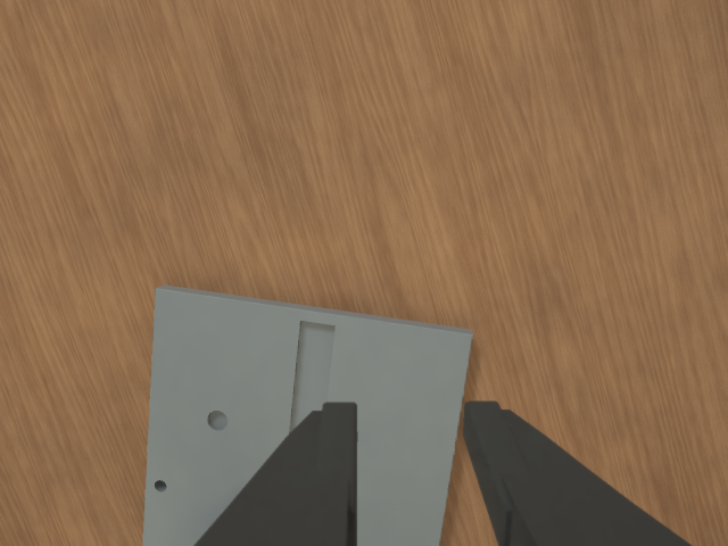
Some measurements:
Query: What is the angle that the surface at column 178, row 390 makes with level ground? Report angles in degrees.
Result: 0
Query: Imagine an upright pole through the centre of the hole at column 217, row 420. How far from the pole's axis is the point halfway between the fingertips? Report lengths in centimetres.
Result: 13
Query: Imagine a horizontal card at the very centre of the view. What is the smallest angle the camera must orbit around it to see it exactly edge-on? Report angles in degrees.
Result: 78
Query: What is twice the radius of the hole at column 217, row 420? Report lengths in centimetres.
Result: 1
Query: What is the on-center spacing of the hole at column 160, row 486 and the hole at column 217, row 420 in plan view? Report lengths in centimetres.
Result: 5
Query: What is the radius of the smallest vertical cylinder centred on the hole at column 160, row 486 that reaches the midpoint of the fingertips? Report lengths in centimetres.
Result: 19
